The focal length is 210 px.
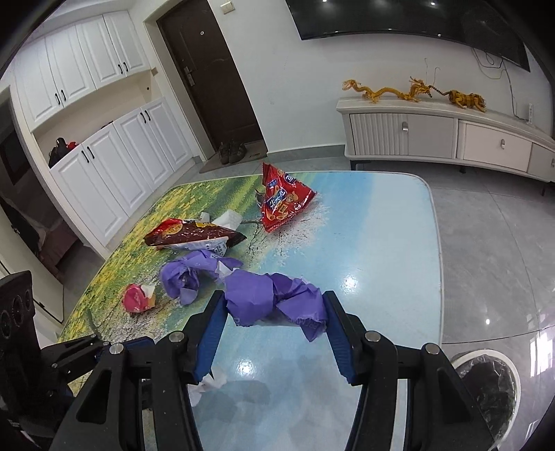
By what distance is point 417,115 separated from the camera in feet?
2.29

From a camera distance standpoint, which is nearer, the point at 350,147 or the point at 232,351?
the point at 232,351

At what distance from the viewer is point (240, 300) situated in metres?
0.11

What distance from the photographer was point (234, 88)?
1.71 metres

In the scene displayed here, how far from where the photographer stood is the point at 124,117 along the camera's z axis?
4.430 feet

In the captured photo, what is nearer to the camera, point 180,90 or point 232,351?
point 232,351

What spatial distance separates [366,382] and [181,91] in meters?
2.59

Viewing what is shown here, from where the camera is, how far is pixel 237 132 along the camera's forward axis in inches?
82.65

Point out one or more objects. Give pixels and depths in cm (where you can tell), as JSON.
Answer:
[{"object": "red chip bag", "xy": [283, 200], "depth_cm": 27.0}, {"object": "crumpled purple wrapper", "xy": [274, 300], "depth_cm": 10.9}, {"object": "dark brown snack bag", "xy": [194, 234], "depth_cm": 22.6}, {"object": "glossy worktop", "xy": [382, 250], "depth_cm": 19.4}, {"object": "black liner", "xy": [486, 385]}, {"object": "white low cabinet", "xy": [434, 135], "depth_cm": 72.9}]

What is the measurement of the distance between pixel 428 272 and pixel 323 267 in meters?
0.11

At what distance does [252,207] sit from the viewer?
0.32m

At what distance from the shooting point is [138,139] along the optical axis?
1554 mm

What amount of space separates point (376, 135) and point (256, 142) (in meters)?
1.46

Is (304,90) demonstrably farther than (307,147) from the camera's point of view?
No

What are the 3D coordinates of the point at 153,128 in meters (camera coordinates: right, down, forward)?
(-1.214, -1.149, 1.684)

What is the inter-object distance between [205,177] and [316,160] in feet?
3.33

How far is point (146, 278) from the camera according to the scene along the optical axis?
283mm

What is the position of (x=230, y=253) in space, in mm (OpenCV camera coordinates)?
(-53, 14, 261)
